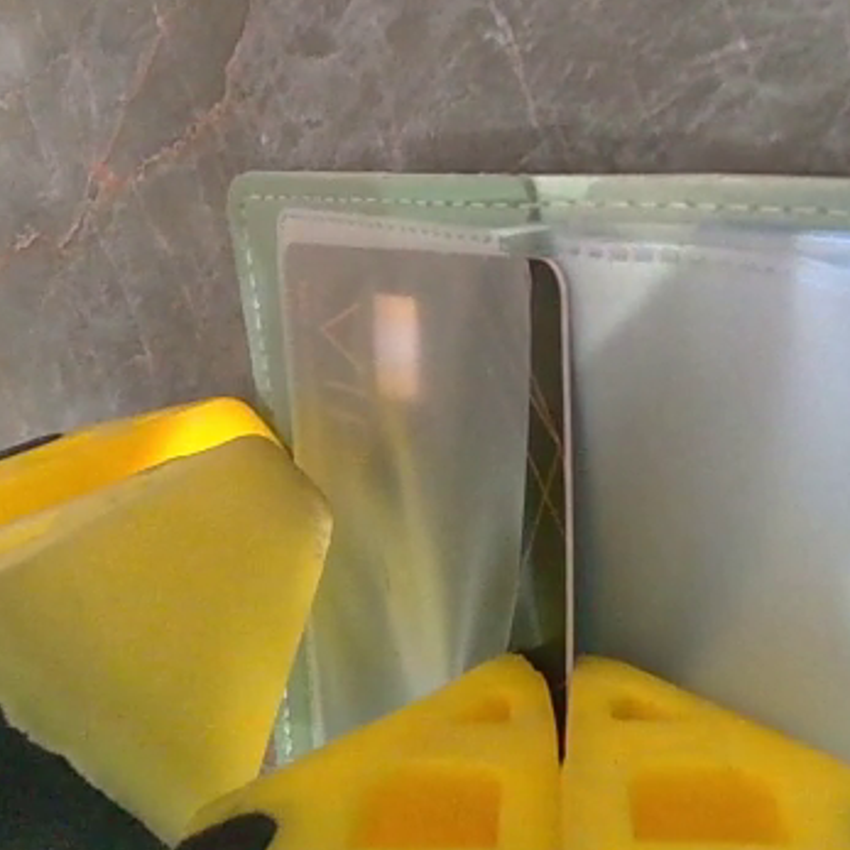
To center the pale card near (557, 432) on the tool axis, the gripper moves 0.1 centimeters to the left and 2.5 centimeters up.
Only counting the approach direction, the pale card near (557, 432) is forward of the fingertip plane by 1.1 centimeters.
